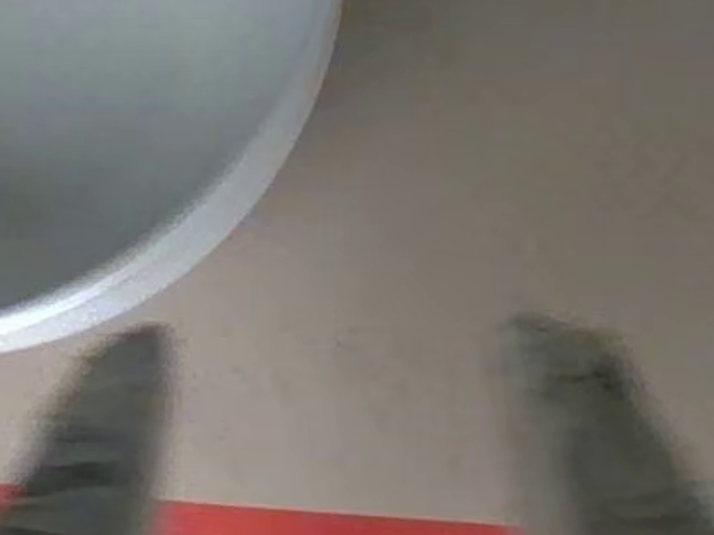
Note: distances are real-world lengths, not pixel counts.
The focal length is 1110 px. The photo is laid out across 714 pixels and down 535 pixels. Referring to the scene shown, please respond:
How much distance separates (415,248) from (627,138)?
0.139ft

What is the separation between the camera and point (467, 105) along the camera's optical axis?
209 millimetres

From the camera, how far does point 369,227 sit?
203 millimetres

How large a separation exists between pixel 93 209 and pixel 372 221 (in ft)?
0.16

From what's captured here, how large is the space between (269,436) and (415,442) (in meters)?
0.03

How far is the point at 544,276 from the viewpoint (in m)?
0.20

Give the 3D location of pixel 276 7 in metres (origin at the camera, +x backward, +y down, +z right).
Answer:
(-0.168, -0.038, -0.012)

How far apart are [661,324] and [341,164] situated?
0.06m

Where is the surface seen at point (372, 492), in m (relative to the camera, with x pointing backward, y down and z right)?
(-0.190, 0.039, 0.002)

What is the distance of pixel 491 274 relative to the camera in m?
0.20

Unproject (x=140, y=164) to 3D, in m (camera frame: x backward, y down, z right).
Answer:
(-0.197, -0.018, -0.039)

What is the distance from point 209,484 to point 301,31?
81 mm

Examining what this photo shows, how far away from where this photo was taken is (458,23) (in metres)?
0.21

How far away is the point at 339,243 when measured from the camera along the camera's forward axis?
202mm

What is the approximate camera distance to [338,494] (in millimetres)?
189

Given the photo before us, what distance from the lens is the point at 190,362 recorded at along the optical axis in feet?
0.65

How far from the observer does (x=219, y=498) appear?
0.19 metres
